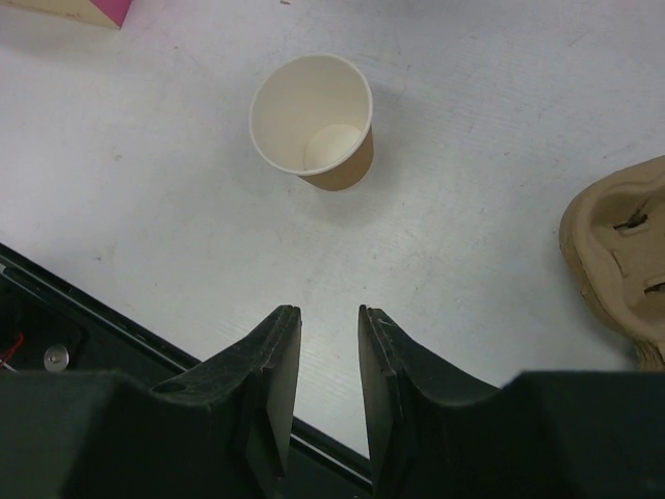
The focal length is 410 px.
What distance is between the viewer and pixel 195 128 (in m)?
0.41

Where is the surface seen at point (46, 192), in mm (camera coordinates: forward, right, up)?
(441, -310, 60)

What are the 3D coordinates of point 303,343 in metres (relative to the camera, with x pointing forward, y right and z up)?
(0.345, -0.022, -0.081)

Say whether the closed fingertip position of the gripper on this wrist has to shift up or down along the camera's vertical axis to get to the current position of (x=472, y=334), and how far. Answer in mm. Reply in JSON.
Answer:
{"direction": "down", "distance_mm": 48}

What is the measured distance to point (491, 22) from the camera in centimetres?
34.8

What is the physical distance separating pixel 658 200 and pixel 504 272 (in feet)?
0.35

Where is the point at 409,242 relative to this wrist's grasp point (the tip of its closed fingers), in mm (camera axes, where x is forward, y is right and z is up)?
(187, 68, 23)

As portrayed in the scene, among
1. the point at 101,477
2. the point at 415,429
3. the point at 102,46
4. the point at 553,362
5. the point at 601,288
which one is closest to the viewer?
the point at 101,477

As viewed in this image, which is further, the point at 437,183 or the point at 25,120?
the point at 25,120

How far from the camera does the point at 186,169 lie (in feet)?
1.31

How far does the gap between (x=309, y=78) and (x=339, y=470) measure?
30.5 cm

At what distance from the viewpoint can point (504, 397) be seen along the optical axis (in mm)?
38

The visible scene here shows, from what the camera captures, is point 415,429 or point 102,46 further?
point 102,46

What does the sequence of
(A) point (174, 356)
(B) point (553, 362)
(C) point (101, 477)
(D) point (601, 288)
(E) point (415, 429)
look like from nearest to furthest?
(C) point (101, 477)
(E) point (415, 429)
(D) point (601, 288)
(B) point (553, 362)
(A) point (174, 356)

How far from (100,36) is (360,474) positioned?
1.708 feet

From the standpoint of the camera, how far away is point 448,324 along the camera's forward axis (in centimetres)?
31.9

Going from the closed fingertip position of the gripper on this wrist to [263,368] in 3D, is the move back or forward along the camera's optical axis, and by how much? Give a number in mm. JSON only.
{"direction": "back", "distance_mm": 62}

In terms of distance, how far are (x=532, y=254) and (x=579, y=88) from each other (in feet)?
0.46

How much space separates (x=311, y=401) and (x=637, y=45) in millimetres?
384

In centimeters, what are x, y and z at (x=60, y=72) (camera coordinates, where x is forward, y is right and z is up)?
(46.2, -30.8, 20.1)

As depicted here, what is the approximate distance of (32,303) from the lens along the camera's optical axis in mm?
416

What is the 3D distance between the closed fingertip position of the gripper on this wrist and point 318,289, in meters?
0.20

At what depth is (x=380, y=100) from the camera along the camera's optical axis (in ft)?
1.19

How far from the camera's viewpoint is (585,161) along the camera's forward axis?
1.025 ft

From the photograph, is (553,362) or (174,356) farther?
(174,356)

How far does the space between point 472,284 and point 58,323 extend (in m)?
0.39

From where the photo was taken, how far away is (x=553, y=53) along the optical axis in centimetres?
33.1
